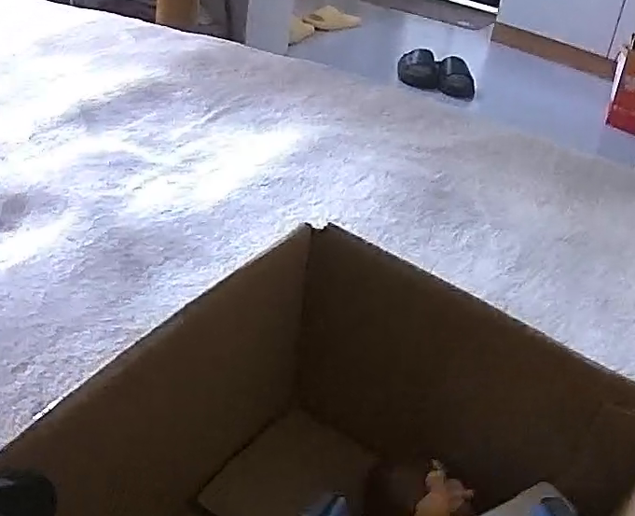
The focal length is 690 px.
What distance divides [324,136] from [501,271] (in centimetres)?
21.8

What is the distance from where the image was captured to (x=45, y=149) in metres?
0.518

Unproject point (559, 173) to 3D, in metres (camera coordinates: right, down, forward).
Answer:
(0.206, -0.077, 0.573)

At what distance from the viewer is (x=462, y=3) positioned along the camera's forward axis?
119.25 inches

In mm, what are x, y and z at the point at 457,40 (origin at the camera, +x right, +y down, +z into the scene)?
(513, -850, 2558)

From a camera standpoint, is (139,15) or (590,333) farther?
(139,15)

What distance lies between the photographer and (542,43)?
2522mm

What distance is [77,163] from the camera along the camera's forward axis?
50.1 cm

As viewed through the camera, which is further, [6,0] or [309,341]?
[6,0]

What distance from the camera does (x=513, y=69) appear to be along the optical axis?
2325mm

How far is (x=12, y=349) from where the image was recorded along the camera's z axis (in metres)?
0.319

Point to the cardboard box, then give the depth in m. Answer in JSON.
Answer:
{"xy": [327, 299], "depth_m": 0.253}

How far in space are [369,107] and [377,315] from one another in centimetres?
43.8

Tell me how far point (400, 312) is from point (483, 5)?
121.23 inches

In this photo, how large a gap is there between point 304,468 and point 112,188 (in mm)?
283

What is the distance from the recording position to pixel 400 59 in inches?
83.30

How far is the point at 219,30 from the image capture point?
1741mm

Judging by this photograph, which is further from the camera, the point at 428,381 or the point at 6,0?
the point at 6,0
